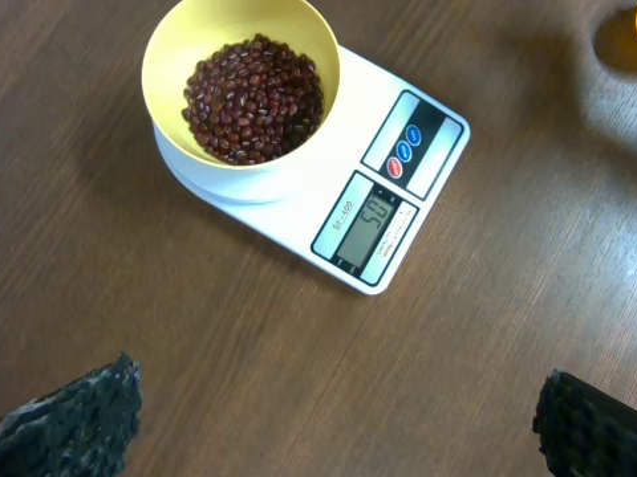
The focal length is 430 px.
- jaw alignment to the bowl at (173, 48) (inches; positive means right and up): -4.3, +2.4
- tool tip to the scale at (384, 199) (inches): 9.1
- approach-axis distance from the gripper tips to the bowl at (173, 48) (inches): 9.0
